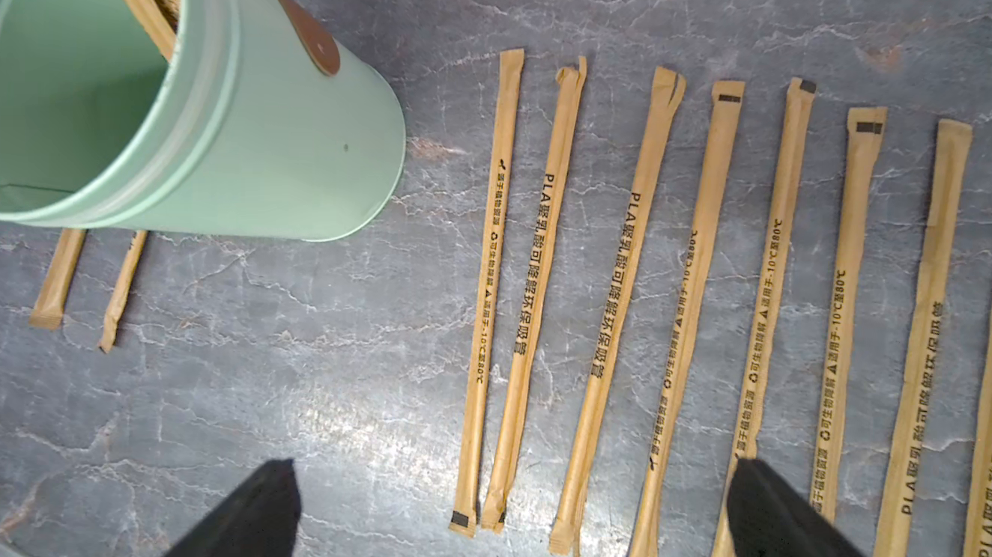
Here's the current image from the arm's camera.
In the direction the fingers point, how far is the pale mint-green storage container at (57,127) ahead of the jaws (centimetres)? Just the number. 11.3
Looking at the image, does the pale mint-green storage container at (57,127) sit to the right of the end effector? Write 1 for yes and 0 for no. 0
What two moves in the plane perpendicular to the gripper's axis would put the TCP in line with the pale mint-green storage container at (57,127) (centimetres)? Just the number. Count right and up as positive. -16.6, 3.0
